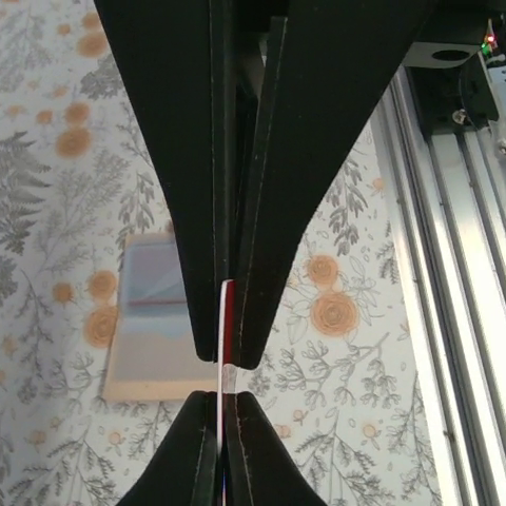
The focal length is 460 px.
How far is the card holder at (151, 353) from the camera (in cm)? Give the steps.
Physical size ≈ 15.2 cm
Edge pixels: (154, 234), (160, 400)
Size in pixels = √((160 − 154)² + (400 − 234)²) = 166 px
Distance from the camera = focal length × physical size / size in pixels = 460 × 15.2 / 166 = 42.1 cm
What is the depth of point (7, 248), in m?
0.460
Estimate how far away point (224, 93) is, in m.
0.070
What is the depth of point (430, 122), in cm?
43.9
